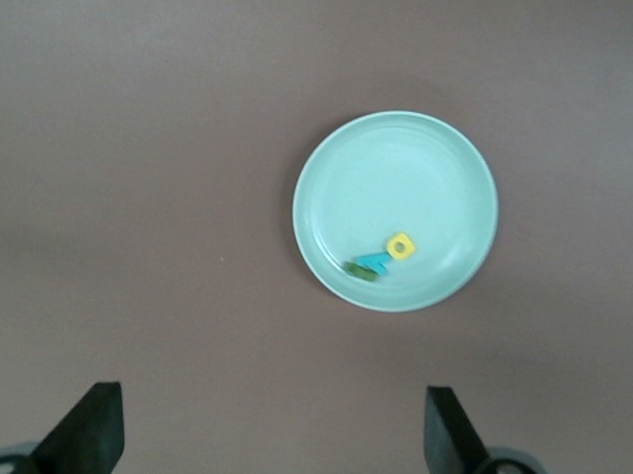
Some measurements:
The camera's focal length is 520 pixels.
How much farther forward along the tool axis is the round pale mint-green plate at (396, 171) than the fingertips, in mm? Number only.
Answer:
358
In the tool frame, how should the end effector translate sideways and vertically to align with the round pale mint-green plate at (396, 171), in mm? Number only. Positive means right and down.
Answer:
[+98, -57]
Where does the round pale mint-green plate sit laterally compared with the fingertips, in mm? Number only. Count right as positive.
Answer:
+98
